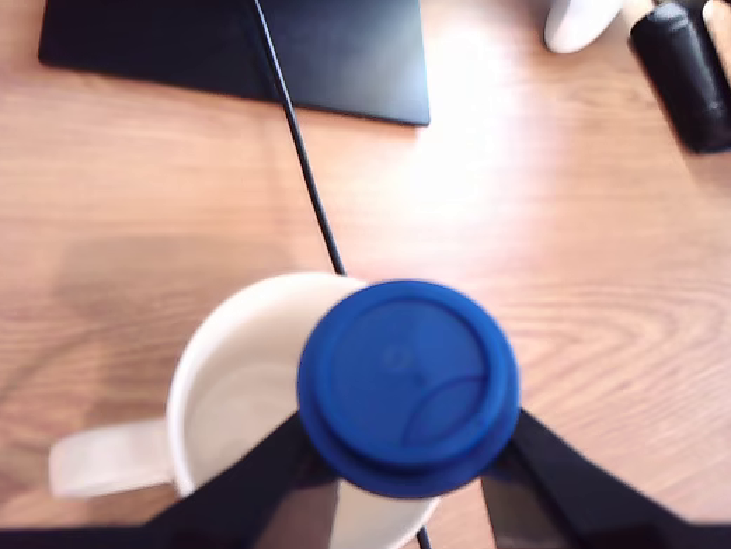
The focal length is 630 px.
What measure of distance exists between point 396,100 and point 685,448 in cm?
23.3

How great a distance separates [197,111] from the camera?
0.920 ft

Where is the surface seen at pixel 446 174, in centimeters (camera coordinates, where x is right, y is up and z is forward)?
(4.3, 5.2, 32.9)

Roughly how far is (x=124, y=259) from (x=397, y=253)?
12.1 centimetres

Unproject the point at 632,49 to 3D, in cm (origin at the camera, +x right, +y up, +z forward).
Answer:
(18.3, 15.5, 43.0)

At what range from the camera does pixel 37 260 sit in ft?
0.776

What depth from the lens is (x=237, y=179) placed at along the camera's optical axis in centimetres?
27.8

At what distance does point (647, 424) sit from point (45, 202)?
29.5 centimetres

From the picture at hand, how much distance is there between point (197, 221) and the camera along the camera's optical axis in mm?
264

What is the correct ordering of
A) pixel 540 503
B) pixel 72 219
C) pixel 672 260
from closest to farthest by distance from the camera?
pixel 540 503, pixel 72 219, pixel 672 260

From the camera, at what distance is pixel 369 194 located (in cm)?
30.6

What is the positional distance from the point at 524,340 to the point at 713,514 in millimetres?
132

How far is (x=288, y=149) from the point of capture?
29.2 centimetres

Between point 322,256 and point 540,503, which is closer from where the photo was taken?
point 540,503

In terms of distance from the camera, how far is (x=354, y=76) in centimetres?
31.4

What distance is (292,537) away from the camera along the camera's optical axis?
9.5 centimetres

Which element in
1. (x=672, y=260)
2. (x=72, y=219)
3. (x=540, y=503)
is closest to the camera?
(x=540, y=503)

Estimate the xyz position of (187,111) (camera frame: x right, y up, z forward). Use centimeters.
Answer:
(-7.8, 7.1, 27.9)

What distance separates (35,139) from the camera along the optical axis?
0.250 metres

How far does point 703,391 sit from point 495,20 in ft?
0.810

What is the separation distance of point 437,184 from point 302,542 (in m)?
0.245
